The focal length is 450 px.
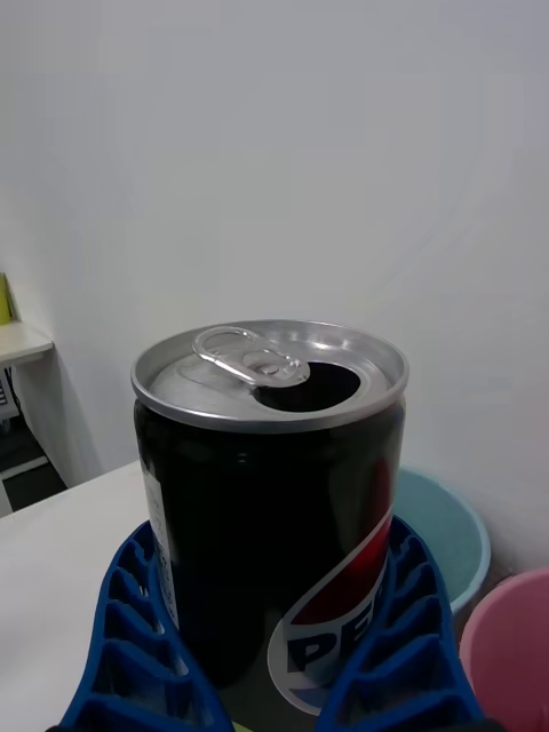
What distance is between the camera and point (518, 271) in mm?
253

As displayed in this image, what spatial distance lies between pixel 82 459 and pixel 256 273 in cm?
136.6

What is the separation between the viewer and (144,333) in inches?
29.39

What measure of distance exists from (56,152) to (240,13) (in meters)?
0.625

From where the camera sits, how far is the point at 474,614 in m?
0.223

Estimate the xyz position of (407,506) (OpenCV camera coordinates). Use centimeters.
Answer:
(10.5, 10.4, 34.0)

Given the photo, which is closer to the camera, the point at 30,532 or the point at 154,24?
the point at 154,24

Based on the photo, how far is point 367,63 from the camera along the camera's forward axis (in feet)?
0.946

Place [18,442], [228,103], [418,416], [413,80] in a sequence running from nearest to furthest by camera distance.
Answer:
[413,80], [418,416], [228,103], [18,442]

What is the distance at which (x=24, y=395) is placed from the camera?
2524 millimetres

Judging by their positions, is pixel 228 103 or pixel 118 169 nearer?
pixel 228 103

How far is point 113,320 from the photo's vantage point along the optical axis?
85.6 cm

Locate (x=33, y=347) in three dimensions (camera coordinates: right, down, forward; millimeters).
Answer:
(-729, -69, 1381)

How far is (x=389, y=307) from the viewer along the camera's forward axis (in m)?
0.332

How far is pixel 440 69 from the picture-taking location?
254 millimetres

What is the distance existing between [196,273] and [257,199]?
162mm

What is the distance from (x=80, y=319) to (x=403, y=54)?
37.52 inches

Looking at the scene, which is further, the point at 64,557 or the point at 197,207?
the point at 64,557

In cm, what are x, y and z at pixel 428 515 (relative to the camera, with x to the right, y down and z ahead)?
(11.6, 10.7, 32.7)

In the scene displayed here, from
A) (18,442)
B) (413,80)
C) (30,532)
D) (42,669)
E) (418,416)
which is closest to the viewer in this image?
(413,80)

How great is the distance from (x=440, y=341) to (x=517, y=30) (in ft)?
0.563

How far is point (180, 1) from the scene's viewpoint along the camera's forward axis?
1.393 ft
